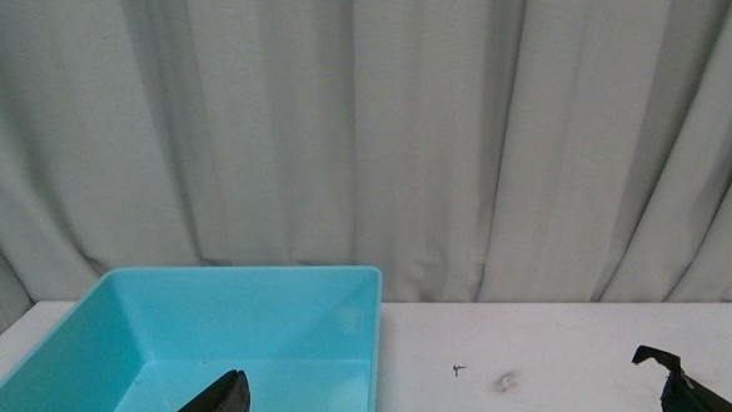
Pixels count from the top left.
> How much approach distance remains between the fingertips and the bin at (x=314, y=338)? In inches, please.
11.8 in
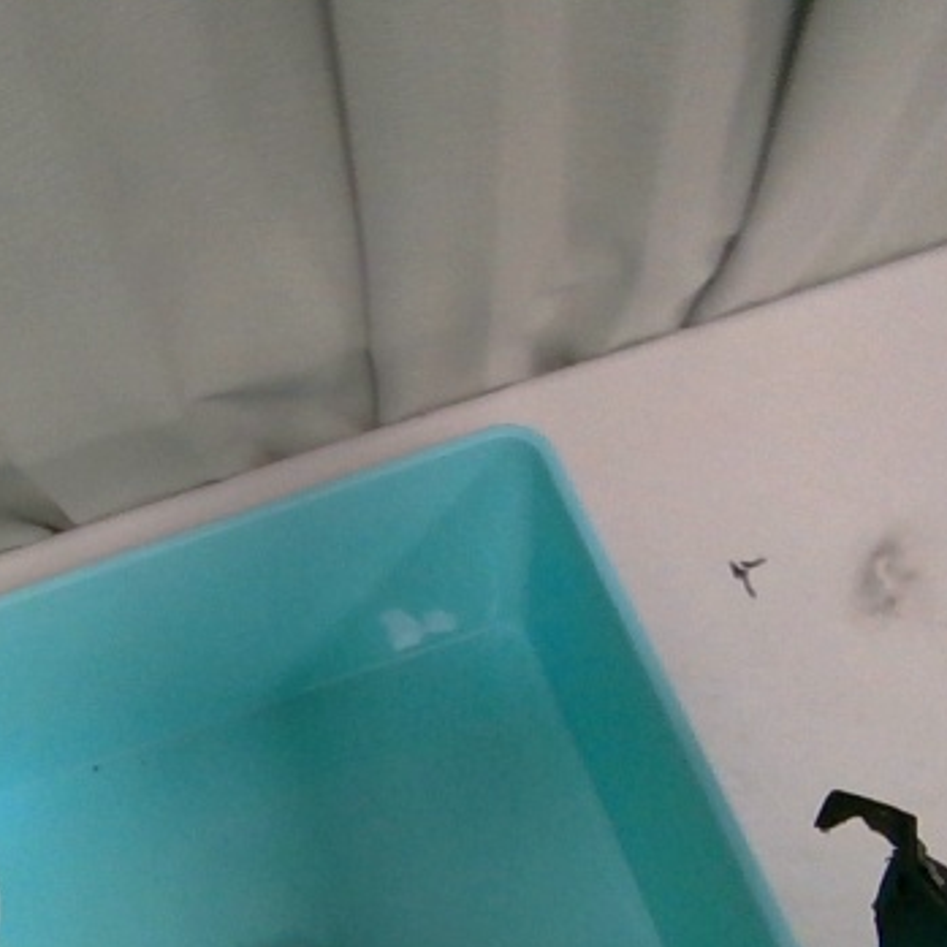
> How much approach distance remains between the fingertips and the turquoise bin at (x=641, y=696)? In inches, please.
6.2 in
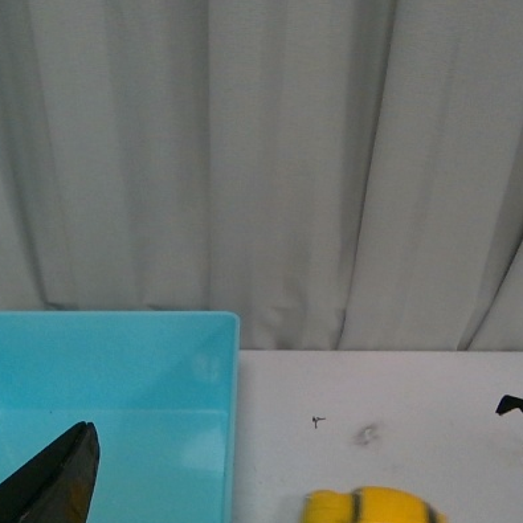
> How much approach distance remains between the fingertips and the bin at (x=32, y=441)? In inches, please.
10.3 in
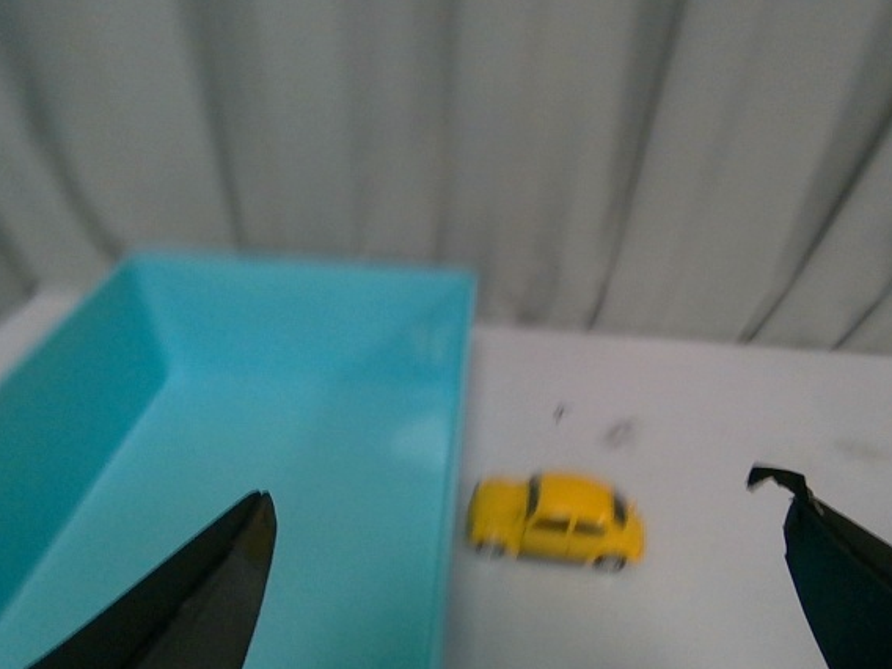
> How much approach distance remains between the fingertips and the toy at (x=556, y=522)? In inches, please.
7.3 in
